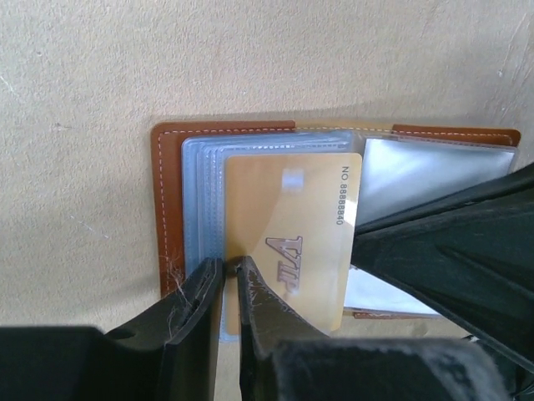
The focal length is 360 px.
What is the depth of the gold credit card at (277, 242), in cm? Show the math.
Actual span ≈ 5.3 cm
Edge pixels: (225, 242), (351, 242)
Span in pixels = 351 - 225 = 126 px
Distance = focal length · actual span / span in pixels = 360 · 5.3 / 126 = 15.1 cm
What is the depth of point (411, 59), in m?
0.17
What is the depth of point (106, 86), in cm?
12.7
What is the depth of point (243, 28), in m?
0.14
